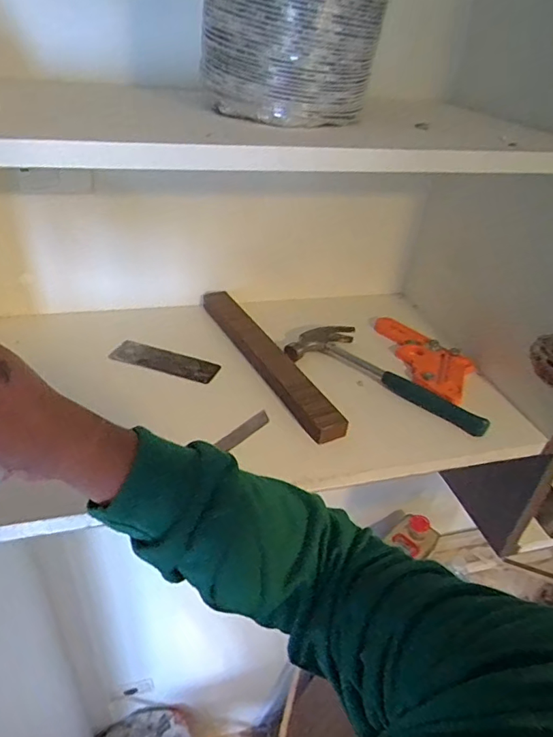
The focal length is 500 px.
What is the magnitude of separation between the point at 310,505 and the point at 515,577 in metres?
1.202

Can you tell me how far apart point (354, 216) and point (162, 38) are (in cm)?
40.2

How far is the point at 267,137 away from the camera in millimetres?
435

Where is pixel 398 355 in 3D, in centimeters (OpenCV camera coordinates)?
(15.7, -1.7, 64.4)

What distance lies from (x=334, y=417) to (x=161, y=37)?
1.379 feet

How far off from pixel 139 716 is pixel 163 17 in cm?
169.2

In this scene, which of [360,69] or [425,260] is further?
[425,260]

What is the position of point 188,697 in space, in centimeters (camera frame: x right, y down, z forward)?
(-27.9, 103.8, 158.3)

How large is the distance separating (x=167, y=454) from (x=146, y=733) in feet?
4.937

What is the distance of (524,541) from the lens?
0.682 meters

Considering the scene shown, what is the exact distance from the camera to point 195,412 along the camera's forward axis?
0.558 metres

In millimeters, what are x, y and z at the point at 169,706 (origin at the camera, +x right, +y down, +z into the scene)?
(-330, 1040, 1541)

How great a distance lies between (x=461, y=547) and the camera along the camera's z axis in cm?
133.0

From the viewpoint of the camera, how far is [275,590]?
1.148ft

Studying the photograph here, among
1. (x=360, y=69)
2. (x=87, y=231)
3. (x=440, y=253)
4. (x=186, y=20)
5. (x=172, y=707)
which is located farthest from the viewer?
(x=172, y=707)

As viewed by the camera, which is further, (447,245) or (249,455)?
(447,245)

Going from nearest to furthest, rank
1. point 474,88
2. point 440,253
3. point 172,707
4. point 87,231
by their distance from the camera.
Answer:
point 474,88 < point 87,231 < point 440,253 < point 172,707

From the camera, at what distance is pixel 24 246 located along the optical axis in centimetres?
63.6

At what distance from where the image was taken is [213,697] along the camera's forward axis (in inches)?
63.33

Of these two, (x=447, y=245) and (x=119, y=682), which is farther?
(x=119, y=682)

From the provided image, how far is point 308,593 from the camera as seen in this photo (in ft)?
1.141

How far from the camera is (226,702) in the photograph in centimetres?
163.4

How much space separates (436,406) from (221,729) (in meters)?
1.651
